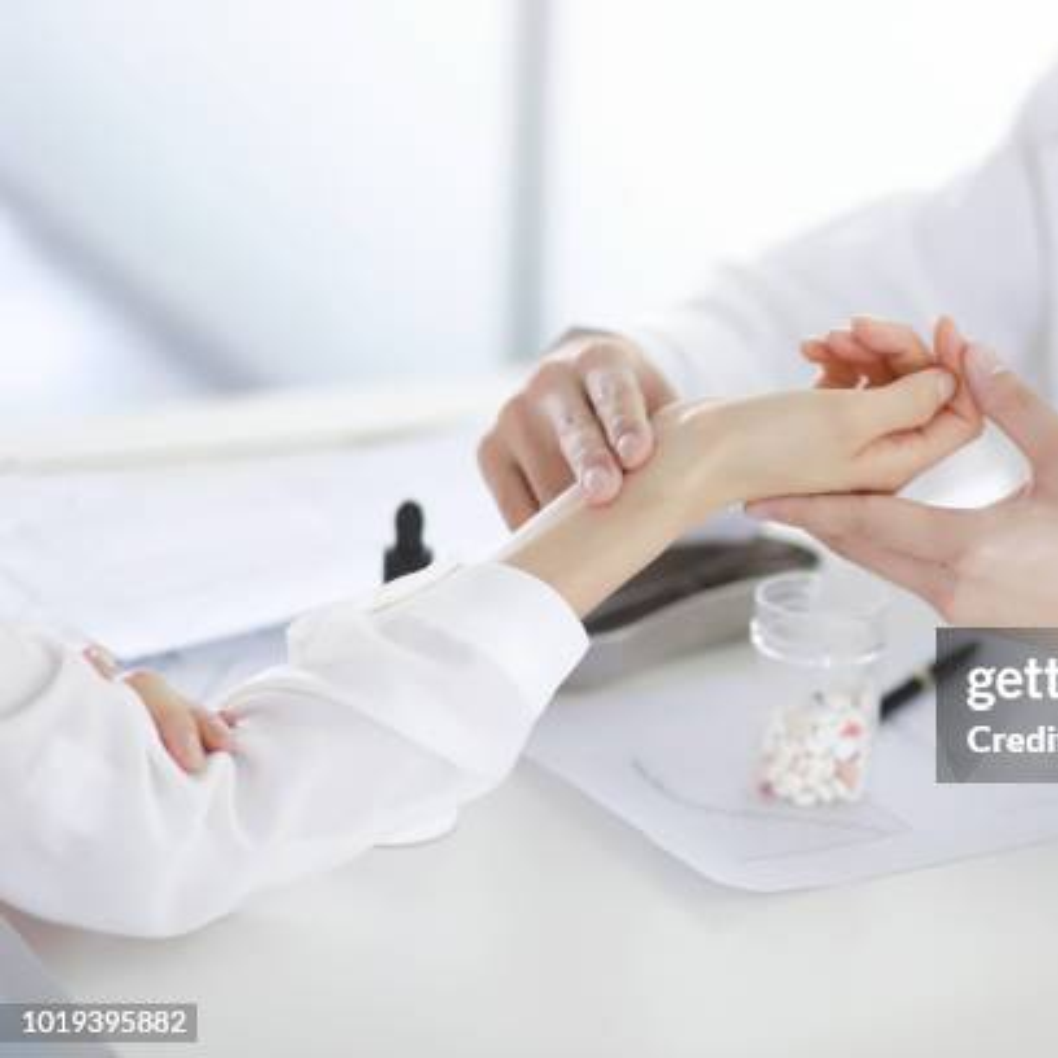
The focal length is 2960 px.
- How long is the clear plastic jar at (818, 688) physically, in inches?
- close to 3.4in
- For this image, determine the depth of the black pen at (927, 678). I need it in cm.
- About 120.0cm.
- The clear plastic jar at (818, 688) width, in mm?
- Probably around 41mm.
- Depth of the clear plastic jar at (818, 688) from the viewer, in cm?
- Its depth is about 112.8cm.
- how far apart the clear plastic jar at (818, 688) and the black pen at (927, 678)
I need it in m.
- Best guess: 0.085m.
